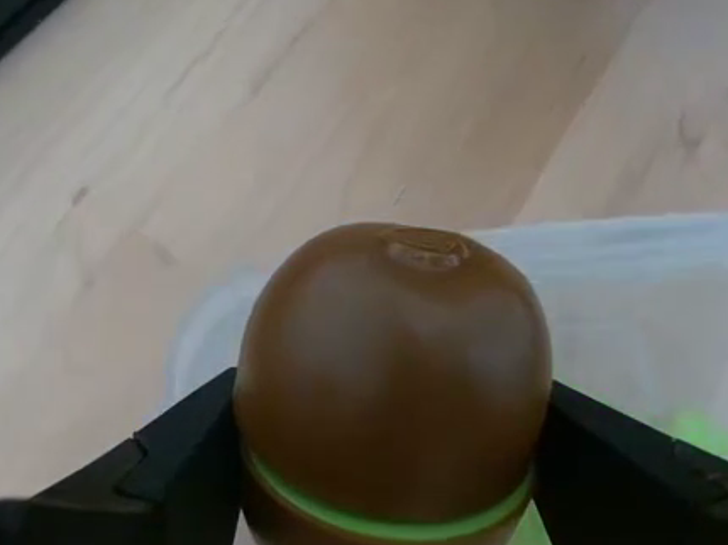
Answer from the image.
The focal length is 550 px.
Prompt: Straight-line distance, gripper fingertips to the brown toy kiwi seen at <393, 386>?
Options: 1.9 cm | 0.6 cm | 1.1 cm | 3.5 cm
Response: 3.5 cm

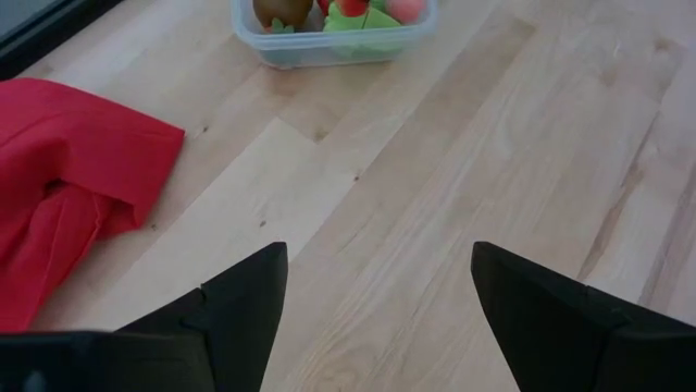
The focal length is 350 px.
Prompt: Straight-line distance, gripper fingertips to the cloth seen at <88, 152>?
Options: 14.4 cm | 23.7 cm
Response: 23.7 cm

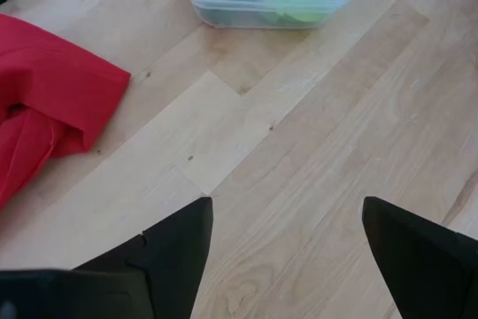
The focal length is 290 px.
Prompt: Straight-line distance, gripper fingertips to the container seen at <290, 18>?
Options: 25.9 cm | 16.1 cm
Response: 25.9 cm

